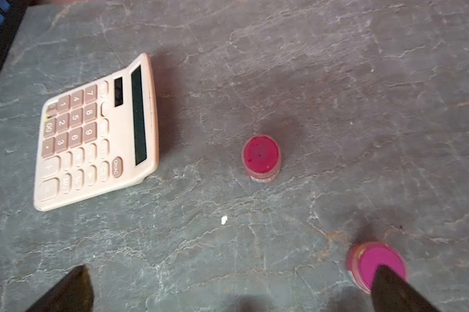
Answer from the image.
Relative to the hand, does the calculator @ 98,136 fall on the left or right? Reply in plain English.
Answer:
Left, I think.
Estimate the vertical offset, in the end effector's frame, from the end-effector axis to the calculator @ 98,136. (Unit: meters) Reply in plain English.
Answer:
It's 0.046 metres down in the gripper's frame.
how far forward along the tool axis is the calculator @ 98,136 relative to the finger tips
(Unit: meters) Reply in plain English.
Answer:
Close to 0.181 metres.
